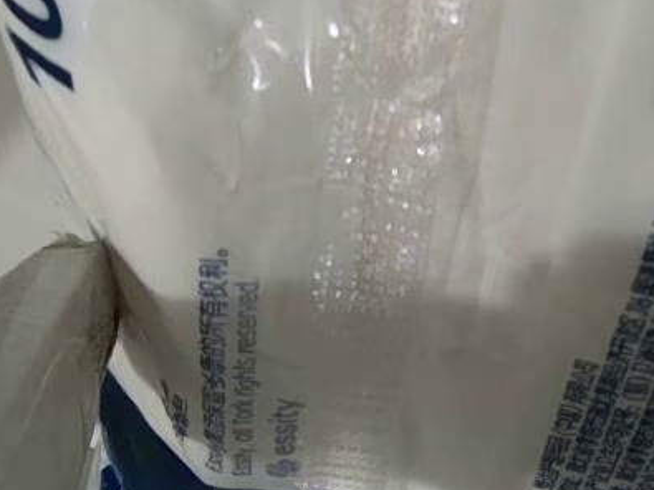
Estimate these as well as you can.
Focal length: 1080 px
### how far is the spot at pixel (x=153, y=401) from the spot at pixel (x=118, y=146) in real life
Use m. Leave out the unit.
0.037

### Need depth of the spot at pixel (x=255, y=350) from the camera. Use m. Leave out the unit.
0.126

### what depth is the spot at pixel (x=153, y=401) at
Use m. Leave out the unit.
0.140

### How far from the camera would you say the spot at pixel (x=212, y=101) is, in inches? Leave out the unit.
4.4

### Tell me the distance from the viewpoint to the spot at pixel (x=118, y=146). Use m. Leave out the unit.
0.119

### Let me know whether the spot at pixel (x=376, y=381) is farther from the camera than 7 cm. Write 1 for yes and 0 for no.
1

